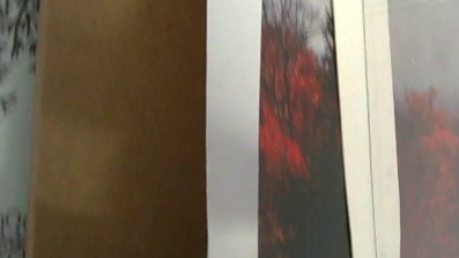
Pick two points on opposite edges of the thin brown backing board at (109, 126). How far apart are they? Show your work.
Actual size ≈ 3.1 cm
Edge pixels: (36, 124), (203, 130)
Size in pixels = √((203 − 36)² + (130 − 124)²) = 167 px
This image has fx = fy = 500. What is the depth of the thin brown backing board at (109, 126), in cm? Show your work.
Depth = focal length × actual size / size in pixels = 500 × 3.1 / 167 = 9.3 cm
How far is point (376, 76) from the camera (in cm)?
14.4
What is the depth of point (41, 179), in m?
0.080
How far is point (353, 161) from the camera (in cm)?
13.5
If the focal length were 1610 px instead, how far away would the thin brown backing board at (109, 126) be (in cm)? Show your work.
Depth = focal length × actual size / size in pixels = 1610 × 3.1 / 167 = 29.9 cm
